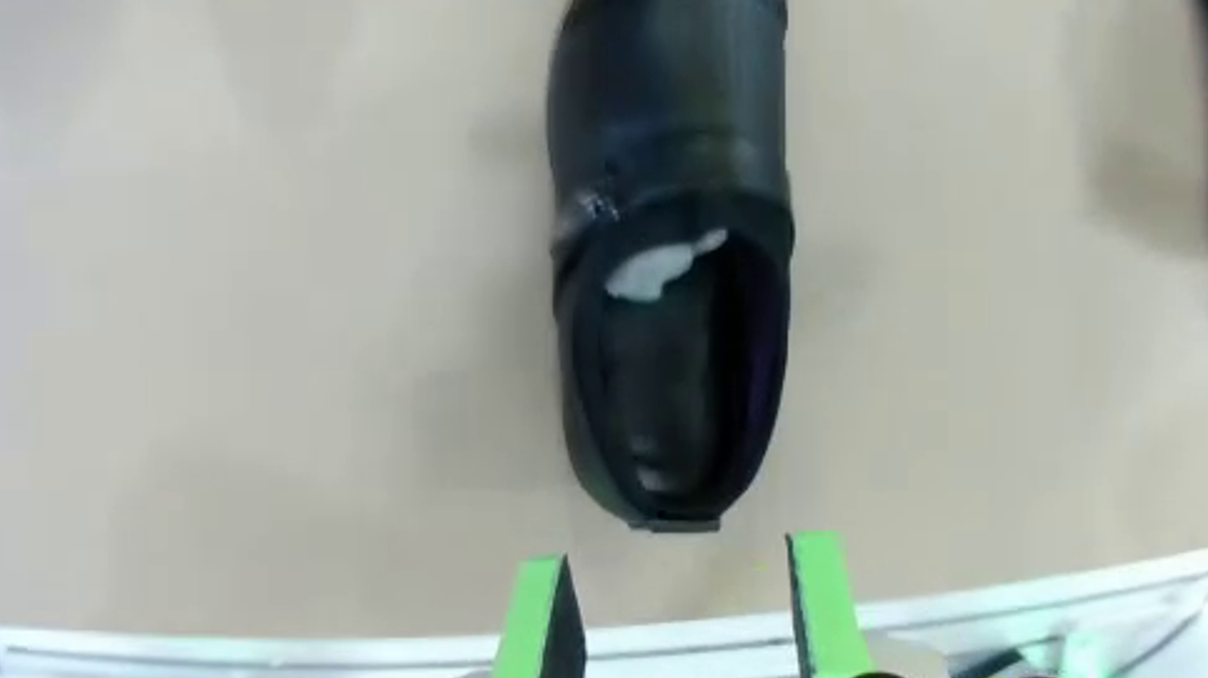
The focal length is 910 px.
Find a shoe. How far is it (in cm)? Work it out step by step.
Location: (664, 103)
Edges: (557, 188), (787, 180)
Span in pixels = √((787 − 557)² + (188 − 180)²) = 230 px
Real span ≈ 8.1 cm
Distance = focal length × real span ÷ span in pixels = 910 × 8.1 ÷ 230 = 32.0 cm
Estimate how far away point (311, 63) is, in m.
0.338
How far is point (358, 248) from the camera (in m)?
0.354
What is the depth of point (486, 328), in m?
0.370
